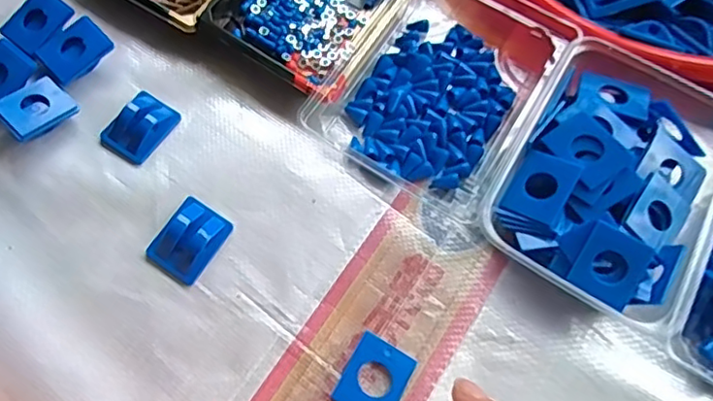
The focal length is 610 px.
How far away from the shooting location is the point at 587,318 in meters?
0.386

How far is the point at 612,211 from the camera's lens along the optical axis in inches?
14.93

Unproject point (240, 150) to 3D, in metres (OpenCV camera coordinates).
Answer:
(-0.075, -0.032, 0.384)

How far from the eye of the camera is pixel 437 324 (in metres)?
0.364

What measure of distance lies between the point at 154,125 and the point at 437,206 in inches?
7.25

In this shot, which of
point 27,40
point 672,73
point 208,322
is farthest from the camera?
point 672,73

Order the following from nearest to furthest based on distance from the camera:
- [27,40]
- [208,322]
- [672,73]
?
[208,322]
[27,40]
[672,73]

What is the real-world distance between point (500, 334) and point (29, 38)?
1.153ft

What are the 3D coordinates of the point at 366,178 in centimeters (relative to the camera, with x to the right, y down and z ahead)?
(0.4, -1.5, 39.6)

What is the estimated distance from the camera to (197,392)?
32.7 cm

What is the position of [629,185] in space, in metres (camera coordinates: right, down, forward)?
(0.152, -0.010, 0.383)

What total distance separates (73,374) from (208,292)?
83 mm

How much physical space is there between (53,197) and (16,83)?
0.080 m

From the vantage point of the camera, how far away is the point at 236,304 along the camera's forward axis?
0.347 m

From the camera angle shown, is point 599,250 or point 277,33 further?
point 277,33

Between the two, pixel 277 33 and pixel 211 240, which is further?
pixel 277 33

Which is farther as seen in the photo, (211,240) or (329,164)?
(329,164)

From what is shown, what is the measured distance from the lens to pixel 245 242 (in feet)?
1.189

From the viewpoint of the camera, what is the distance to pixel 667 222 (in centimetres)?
38.9

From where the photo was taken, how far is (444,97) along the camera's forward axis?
0.422 m

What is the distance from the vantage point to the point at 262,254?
36.1cm

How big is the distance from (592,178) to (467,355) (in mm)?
126

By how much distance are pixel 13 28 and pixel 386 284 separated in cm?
29.8
